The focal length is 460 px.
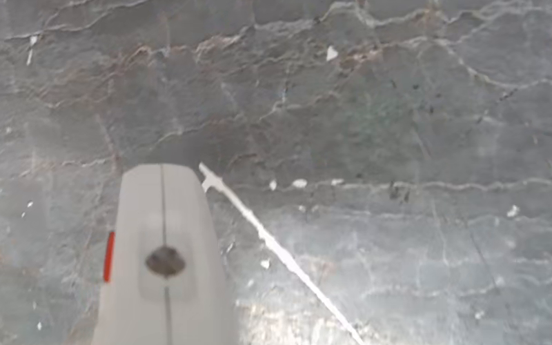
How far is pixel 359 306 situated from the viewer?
0.483 ft

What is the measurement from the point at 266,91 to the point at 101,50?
0.050m

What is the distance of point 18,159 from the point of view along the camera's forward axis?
0.137 metres

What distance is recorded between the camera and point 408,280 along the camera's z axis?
0.145m

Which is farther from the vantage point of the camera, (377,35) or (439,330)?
(439,330)

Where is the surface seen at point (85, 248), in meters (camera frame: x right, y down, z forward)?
(-0.062, 0.024, 0.144)

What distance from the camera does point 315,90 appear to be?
13.1 centimetres

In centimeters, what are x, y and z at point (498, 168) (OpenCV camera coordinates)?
(5.4, -0.2, 13.7)

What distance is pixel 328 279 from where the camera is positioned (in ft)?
0.477

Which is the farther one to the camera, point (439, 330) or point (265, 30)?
point (439, 330)

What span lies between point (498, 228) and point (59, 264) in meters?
0.128

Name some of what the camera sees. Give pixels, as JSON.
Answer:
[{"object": "remote control", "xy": [164, 226]}]

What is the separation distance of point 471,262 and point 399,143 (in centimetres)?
3.5

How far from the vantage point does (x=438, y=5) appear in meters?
0.126

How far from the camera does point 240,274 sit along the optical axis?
145 mm

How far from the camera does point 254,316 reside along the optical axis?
149mm

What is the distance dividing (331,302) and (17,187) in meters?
0.103
